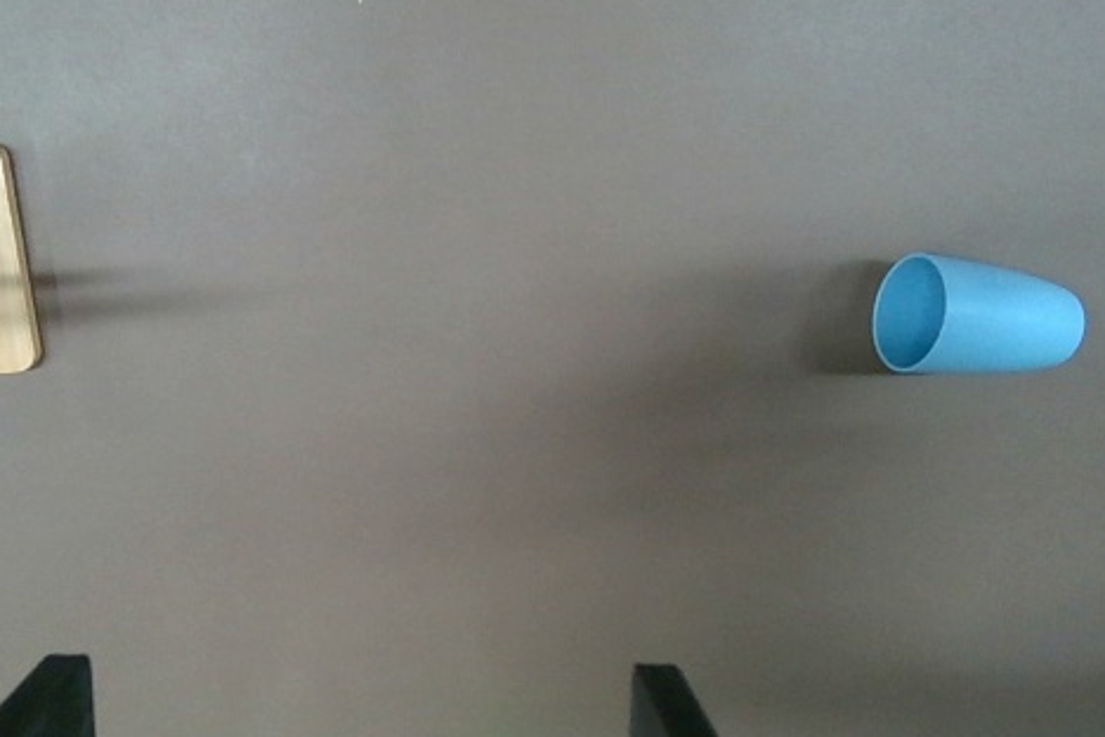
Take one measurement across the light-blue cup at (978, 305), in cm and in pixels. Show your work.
Actual span ≈ 7.3 cm
Endpoints: (978, 263), (978, 372)
Span in pixels = 372 - 263 = 109 px
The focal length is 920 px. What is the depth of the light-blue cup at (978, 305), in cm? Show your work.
Depth = focal length · actual span / span in pixels = 920 · 7.3 / 109 = 61.6 cm
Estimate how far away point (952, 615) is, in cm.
69.2
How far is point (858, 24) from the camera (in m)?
0.597
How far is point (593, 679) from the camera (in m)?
0.711
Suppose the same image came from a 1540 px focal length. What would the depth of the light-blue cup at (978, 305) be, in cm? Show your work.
Depth = focal length · actual span / span in pixels = 1540 · 7.3 / 109 = 103.1 cm
